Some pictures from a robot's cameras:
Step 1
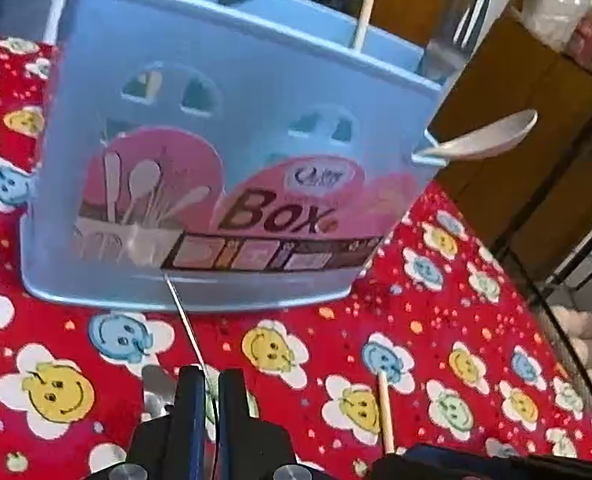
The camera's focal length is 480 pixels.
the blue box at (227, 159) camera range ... 6.7 inches
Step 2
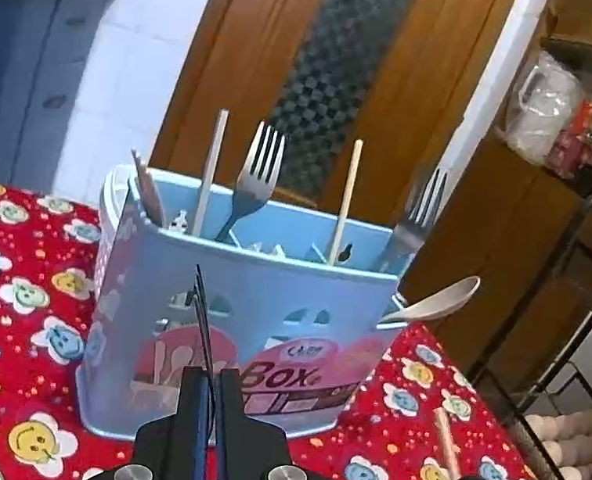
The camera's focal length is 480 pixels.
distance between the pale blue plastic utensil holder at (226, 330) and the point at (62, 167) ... 58.6 inches
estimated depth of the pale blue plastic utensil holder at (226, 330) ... 9.2 inches
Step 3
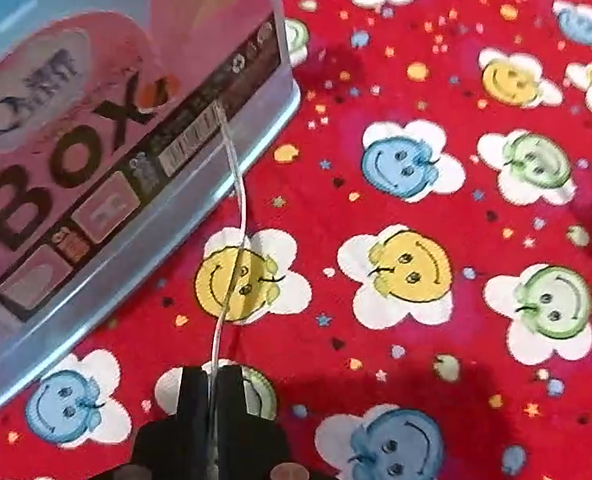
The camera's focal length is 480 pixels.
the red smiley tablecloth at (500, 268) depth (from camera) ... 6.1 inches
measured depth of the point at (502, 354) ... 5.6 inches
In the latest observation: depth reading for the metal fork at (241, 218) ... 6.7 inches
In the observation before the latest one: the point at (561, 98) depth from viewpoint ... 46.6 inches
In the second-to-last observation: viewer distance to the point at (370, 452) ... 13.5 inches
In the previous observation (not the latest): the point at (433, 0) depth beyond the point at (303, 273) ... 43.8 inches
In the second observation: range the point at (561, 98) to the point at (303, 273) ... 50.7 inches
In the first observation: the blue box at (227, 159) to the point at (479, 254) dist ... 13.2 inches
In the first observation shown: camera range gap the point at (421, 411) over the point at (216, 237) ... 2.2 inches
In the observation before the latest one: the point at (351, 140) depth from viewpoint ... 60.2 inches
